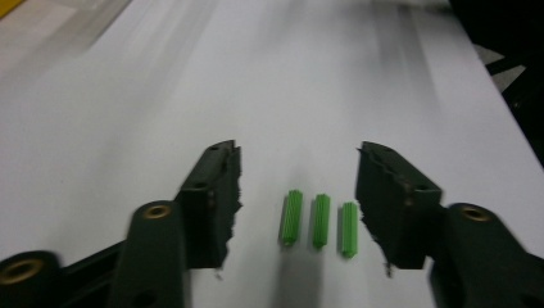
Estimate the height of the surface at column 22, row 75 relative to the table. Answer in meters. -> 0.000 m
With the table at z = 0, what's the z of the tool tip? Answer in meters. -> 0.027 m
